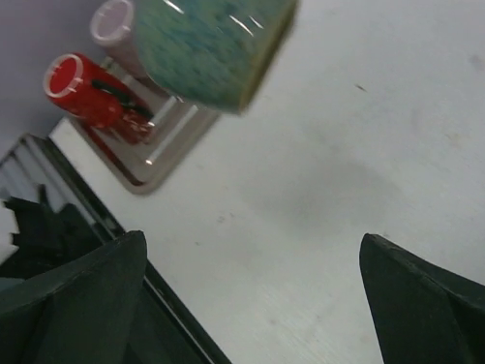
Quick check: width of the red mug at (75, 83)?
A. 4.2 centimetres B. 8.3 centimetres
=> B.
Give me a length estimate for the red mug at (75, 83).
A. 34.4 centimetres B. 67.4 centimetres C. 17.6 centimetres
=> C.
